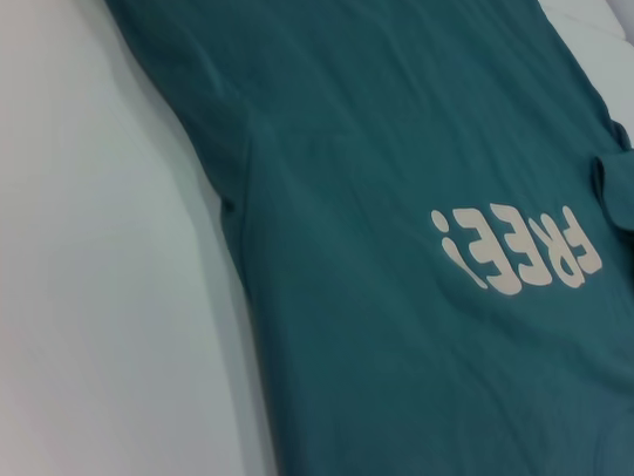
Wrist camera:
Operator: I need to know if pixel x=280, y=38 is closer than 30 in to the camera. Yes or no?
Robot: yes
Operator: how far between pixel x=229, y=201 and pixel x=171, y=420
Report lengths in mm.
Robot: Best guess: 91 mm.
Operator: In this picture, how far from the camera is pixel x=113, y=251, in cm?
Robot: Depth: 23.8 cm.
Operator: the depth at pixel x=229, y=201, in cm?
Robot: Roughly 27.7 cm.
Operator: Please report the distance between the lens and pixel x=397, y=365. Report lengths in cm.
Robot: That's 29.4 cm.
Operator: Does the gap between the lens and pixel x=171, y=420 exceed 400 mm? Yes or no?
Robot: no
